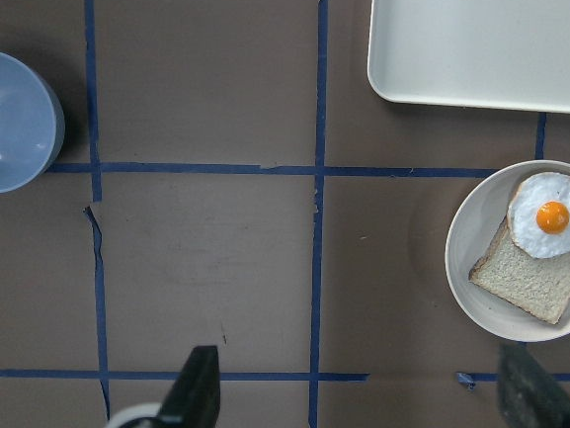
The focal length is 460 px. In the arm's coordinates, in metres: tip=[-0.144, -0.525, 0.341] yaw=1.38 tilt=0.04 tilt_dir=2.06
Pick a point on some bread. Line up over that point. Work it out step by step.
Bread: pixel (538, 285)
Going straight down, the gripper lands at: (322, 218)
Error right in the image ≈ 0.234 m
Error up in the image ≈ -0.077 m
Image right, in the arm's axes = (cos(yaw), sin(yaw)) = (cos(1.38), sin(1.38)) = (0.190, 0.982)
Image up, in the arm's axes = (-sin(yaw), cos(yaw)) = (-0.982, 0.190)
Move = error right × image right + error up × image up = 0.234 × (0.190, 0.982) + (-0.077) × (-0.982, 0.190) = (0.120, 0.215) m
New position = tip + move = (-0.144, -0.525) + (0.120, 0.215) = (-0.024, -0.310) m
Distance to move = √(0.120² + 0.215²) = 0.246 m
Lined up to begin with (within 0.02 m)? 0.246 ≥ 0.02, so no
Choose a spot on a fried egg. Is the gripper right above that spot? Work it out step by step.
Fried egg: pixel (549, 211)
Going straight down, the gripper lands at: (322, 218)
Error right in the image ≈ 0.235 m
Error up in the image ≈ 0.006 m
Image right, in the arm's axes = (cos(yaw), sin(yaw)) = (cos(1.38), sin(1.38)) = (0.190, 0.982)
Image up, in the arm's axes = (-sin(yaw), cos(yaw)) = (-0.982, 0.190)
Move = error right × image right + error up × image up = 0.235 × (0.190, 0.982) + 0.006 × (-0.982, 0.190) = (0.039, 0.232) m
New position = tip + move = (-0.144, -0.525) + (0.039, 0.232) = (-0.105, -0.293) m
Distance to move = √(0.039² + 0.232²) = 0.235 m
Lined up (within 0.02 m)? 0.235 ≥ 0.02, so no
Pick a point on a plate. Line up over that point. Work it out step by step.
Plate: pixel (477, 219)
Going straight down, the gripper lands at: (322, 218)
Error right in the image ≈ 0.170 m
Error up in the image ≈ -0.006 m
Image right, in the arm's axes = (cos(yaw), sin(yaw)) = (cos(1.38), sin(1.38)) = (0.190, 0.982)
Image up, in the arm's axes = (-sin(yaw), cos(yaw)) = (-0.982, 0.190)
Move = error right × image right + error up × image up = 0.170 × (0.190, 0.982) + (-0.006) × (-0.982, 0.190) = (0.038, 0.166) m
New position = tip + move = (-0.144, -0.525) + (0.038, 0.166) = (-0.106, -0.359) m
Distance to move = √(0.038² + 0.166²) = 0.170 m
Lined up to begin with (within 0.02 m)? 0.170 ≥ 0.02, so no
